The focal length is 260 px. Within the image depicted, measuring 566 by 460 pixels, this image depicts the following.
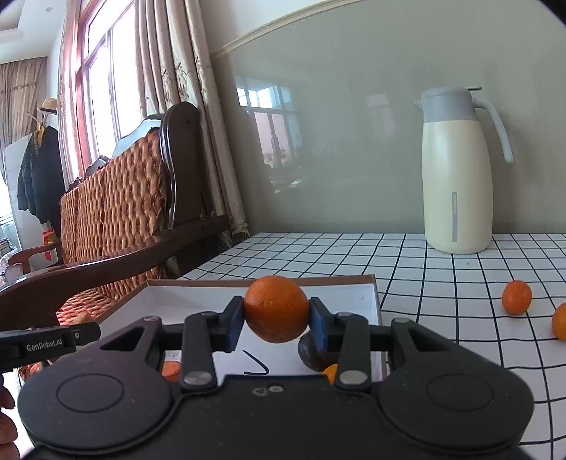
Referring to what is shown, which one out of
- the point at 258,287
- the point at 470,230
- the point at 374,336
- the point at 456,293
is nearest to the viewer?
the point at 374,336

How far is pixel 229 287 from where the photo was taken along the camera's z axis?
13.12 inches

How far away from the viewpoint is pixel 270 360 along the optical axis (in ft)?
0.788

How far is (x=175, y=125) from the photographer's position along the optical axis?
1.981 ft

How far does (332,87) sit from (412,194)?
0.962 ft

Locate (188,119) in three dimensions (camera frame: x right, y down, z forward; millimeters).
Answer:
(-244, -330, 634)

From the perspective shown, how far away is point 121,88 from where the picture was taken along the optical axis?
42.70 inches

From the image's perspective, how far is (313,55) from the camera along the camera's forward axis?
501mm

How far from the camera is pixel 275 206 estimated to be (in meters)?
0.699

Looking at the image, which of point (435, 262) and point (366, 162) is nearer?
point (435, 262)

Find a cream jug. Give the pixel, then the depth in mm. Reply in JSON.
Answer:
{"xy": [456, 170], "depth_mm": 325}

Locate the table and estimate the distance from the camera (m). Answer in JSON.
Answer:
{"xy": [442, 283], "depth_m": 0.302}

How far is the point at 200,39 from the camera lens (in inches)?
22.78

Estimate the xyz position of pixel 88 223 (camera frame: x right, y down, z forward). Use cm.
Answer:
(-88.3, -7.9, 99.7)

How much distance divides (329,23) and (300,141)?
31.4 centimetres

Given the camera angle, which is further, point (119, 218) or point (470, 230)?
point (119, 218)

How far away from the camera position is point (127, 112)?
110.9 cm

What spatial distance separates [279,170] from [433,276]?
0.458m

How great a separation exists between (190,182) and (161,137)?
146 mm

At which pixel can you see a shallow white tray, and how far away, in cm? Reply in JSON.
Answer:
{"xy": [368, 301], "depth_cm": 27.1}
